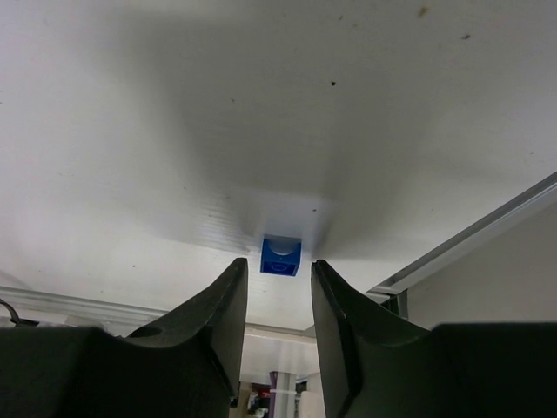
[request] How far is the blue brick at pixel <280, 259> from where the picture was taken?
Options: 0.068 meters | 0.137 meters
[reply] 0.137 meters
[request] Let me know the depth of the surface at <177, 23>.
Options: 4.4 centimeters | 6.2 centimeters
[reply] 6.2 centimeters
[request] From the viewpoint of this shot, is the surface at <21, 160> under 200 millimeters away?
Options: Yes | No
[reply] Yes
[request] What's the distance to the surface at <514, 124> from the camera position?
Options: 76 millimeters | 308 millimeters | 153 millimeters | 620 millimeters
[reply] 76 millimeters
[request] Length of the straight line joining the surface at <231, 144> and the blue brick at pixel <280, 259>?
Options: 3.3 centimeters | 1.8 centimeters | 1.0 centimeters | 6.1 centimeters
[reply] 6.1 centimeters
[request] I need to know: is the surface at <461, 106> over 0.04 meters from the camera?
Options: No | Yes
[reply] Yes
